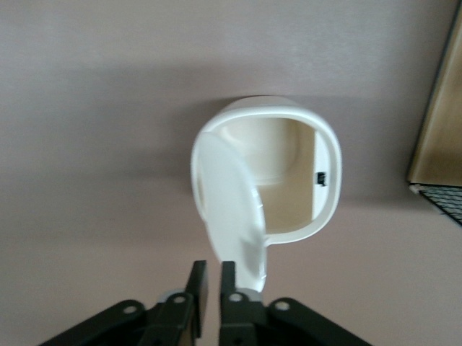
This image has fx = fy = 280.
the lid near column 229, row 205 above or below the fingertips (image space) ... above
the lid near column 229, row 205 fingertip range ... 5 cm
